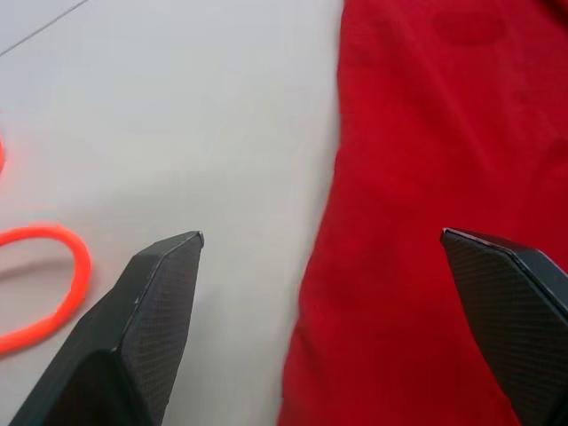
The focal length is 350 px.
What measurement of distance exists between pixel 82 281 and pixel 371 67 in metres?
0.17

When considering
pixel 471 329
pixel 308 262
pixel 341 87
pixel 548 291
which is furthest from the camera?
pixel 341 87

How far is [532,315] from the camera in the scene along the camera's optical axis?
0.205ft

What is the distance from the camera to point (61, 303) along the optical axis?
116 millimetres

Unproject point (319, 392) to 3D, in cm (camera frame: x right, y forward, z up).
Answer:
(1.0, 9.9, -5.1)

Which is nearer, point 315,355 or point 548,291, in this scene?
point 548,291

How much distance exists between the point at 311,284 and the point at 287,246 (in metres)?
0.02

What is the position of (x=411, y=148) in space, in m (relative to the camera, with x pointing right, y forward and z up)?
(0.056, 0.153, 0.028)

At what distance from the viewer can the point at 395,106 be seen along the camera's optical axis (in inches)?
6.67

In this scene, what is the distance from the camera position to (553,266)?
0.217 feet

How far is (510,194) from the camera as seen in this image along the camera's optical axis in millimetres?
137

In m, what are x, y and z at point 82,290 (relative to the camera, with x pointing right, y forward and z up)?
(-0.068, 0.118, -0.027)

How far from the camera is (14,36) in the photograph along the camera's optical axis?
0.21 meters

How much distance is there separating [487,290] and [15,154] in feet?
0.62

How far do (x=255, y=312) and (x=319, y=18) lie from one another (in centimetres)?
19.4

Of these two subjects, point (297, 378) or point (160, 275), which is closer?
point (160, 275)

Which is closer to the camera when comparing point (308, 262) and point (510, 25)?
point (308, 262)

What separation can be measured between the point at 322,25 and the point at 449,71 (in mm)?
84

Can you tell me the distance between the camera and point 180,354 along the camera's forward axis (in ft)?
0.26

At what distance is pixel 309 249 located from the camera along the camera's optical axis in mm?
128

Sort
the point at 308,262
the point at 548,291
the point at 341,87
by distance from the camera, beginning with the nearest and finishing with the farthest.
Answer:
the point at 548,291, the point at 308,262, the point at 341,87

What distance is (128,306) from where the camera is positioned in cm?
6.0

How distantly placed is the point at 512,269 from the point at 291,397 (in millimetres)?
68
